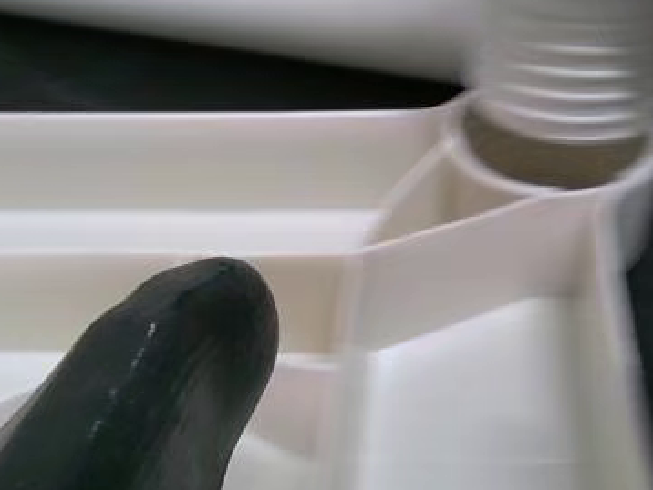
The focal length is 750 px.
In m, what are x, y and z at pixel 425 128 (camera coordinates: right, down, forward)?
(0.027, -0.031, 0.193)

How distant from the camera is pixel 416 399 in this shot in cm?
16.8

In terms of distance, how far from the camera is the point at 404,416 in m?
0.166

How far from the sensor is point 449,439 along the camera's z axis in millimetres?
159

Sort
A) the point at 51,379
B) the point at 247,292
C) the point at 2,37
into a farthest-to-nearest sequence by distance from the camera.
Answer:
1. the point at 2,37
2. the point at 247,292
3. the point at 51,379

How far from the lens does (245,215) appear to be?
216mm

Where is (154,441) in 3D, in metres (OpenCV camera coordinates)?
(-0.015, 0.017, 0.067)

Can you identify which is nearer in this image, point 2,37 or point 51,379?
point 51,379

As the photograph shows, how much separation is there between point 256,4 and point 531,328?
0.158 meters

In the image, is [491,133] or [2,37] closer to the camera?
[491,133]

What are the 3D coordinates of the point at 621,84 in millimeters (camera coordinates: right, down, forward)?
(69, -38, 166)

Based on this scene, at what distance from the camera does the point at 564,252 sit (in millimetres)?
174

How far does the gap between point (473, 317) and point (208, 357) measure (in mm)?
113

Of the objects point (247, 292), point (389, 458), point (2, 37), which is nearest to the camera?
point (247, 292)

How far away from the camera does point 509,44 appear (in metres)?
0.173

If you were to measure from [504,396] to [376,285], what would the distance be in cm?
3.9

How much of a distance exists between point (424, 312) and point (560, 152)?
5.2 cm

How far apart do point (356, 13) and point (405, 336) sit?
12.3cm

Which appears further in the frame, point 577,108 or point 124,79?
point 124,79

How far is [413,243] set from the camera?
17.0 cm

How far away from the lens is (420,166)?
0.625ft

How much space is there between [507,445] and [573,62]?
8.8cm

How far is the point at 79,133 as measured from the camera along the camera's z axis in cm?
22.5
